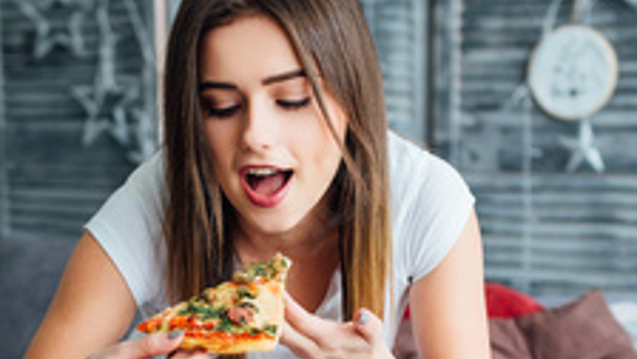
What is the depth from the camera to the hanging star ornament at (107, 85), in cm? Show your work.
Edge pixels: (104, 0), (114, 142)
True size across the view ≈ 39.5 cm
Size in pixels = √((114 − 104)² + (142 − 0)²) = 142 px
Focal length ≈ 1290 px
Distance = focal length × true size ÷ size in pixels = 1290 × 39.5 ÷ 142 = 358.8 cm
